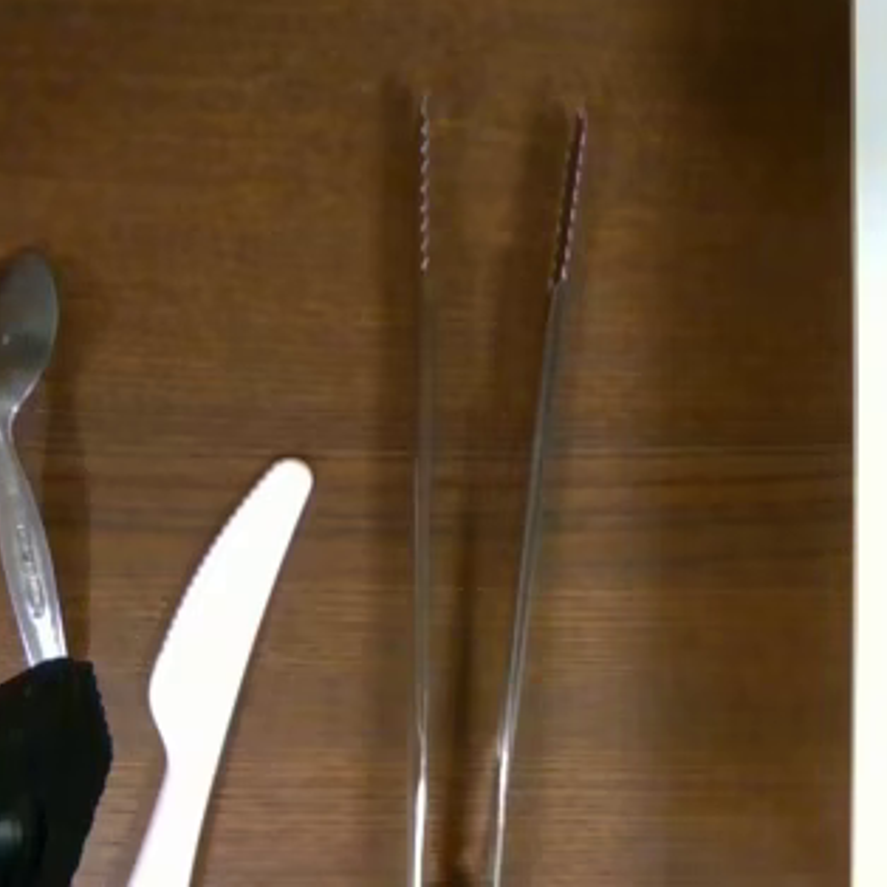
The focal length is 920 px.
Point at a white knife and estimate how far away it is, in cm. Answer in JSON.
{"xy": [207, 648], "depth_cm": 23.8}
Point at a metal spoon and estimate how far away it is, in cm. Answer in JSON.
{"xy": [7, 348], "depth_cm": 23.3}
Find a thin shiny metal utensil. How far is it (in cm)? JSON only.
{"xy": [577, 151], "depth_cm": 24.9}
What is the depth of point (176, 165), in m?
0.239
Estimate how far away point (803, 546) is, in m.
0.253
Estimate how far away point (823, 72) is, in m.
0.255
